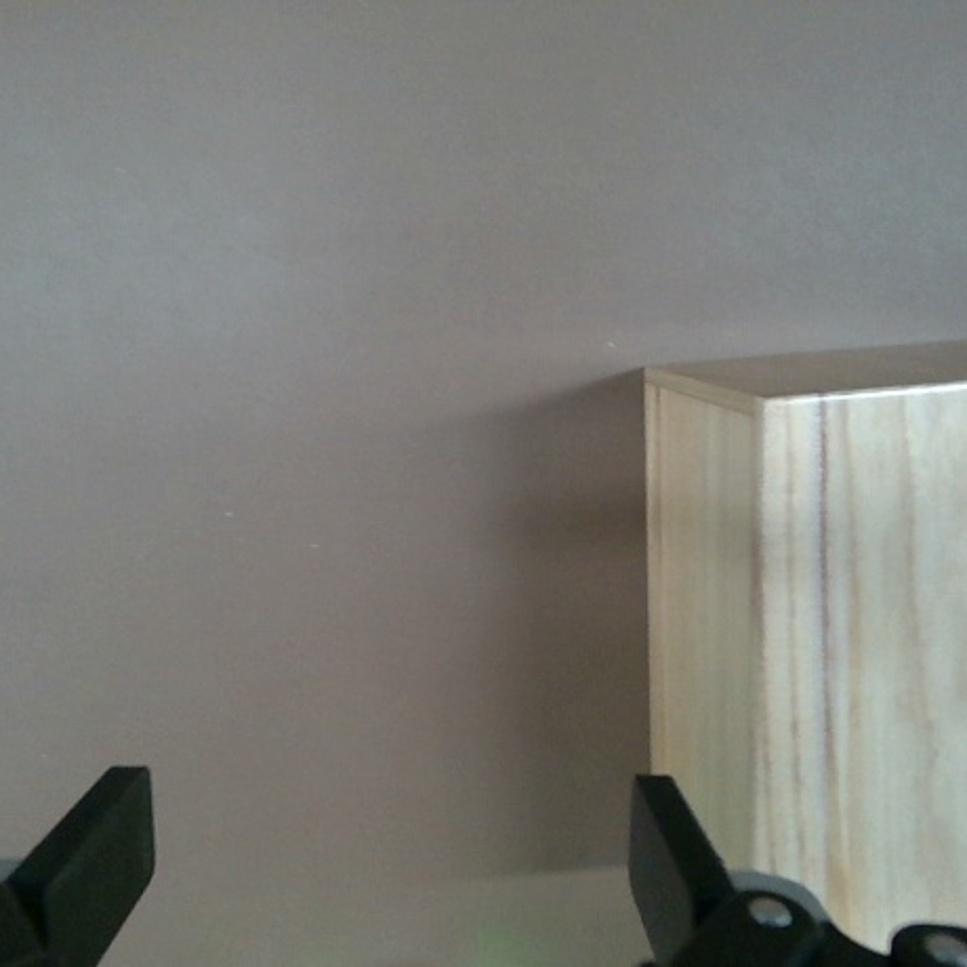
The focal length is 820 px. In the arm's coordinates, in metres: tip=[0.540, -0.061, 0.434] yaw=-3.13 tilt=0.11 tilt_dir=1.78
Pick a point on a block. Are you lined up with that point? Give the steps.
Block: pixel (879, 524)
Spot straight below the gripper: (416, 479)
Offset right in the picture ~ 0.226 m
Offset up in the picture ~ 0.007 m (measured in the arm's xy plane; from this camera angle, the point appears below the landing spot)
Picture right, in the arm's axes = (cos(yaw), sin(yaw)) = (cos(-3.13), sin(-3.13)) = (-1.000, -0.012)
Picture up, in the arm's axes = (-sin(yaw), cos(yaw)) = (0.012, -1.000)
Move = offset right * picture right + offset up * picture up = 0.226 * (-1.000, -0.012) + 0.007 * (0.012, -1.000) = (-0.226, -0.010) m
Goal = tip + move = (0.540, -0.061) + (-0.226, -0.010) = (0.314, -0.071) m
Distance to move = sqrt((-0.226)**2 + (-0.010)**2) = 0.226 m
Lined up (within 0.02 m)? 0.226 >= 0.02, so no
